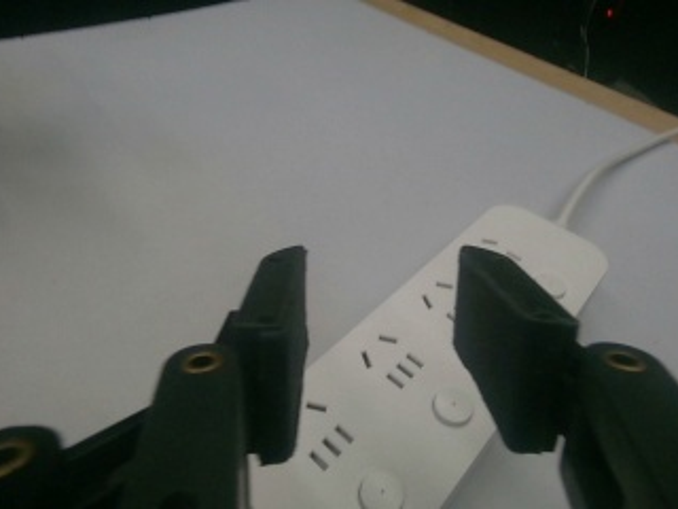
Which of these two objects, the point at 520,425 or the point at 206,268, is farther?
the point at 206,268

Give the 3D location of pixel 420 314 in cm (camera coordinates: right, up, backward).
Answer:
(3.6, -2.6, -20.3)

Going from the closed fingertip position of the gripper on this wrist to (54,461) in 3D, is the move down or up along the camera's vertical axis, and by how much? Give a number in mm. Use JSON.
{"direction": "down", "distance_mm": 18}

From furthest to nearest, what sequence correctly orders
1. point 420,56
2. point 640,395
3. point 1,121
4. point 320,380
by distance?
1. point 420,56
2. point 1,121
3. point 320,380
4. point 640,395

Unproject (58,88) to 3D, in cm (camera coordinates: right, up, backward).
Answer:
(-24.0, 14.2, -38.7)

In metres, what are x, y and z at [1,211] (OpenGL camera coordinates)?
(-0.205, 0.026, -0.275)

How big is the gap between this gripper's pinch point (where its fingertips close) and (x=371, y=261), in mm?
155

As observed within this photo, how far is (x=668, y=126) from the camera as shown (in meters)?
0.416

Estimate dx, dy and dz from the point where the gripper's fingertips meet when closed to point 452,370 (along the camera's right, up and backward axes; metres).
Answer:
(0.038, -0.040, -0.071)

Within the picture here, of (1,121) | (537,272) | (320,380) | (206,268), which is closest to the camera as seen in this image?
(320,380)

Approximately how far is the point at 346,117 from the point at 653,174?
0.789 ft

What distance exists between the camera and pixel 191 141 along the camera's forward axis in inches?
13.54

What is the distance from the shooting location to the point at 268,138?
35.3 centimetres

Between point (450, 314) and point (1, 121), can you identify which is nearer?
point (450, 314)

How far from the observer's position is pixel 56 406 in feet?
0.633

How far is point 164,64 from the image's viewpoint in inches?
17.02

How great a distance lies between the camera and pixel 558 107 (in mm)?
422

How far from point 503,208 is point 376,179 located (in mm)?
97

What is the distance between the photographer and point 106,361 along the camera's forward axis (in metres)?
0.210

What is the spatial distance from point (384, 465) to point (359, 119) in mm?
292

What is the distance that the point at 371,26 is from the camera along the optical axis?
0.543 meters

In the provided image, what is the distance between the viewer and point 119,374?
20.5 cm

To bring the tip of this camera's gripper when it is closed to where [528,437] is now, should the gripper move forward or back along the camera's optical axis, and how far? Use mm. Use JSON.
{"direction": "back", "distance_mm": 36}

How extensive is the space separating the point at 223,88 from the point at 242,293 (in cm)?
24.2

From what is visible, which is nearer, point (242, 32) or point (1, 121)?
point (1, 121)

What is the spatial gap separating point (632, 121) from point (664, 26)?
159.0cm

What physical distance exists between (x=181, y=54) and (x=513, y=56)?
361 millimetres
